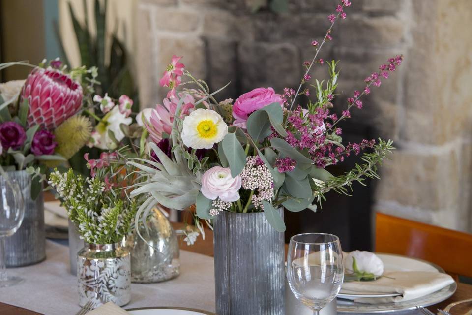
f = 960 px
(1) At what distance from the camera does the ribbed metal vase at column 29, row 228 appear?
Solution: Estimated at 6.5ft.
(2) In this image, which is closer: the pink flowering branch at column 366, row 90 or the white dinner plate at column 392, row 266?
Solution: The pink flowering branch is in front.
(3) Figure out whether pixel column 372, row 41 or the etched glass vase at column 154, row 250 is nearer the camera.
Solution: The nearer one is the etched glass vase at column 154, row 250.
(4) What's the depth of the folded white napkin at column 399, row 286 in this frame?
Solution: Somewhere near 5.7ft.
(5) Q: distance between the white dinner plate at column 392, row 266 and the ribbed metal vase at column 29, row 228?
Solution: Estimated: 2.4ft.
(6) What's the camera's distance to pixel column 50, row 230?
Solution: 7.2ft, roughly.
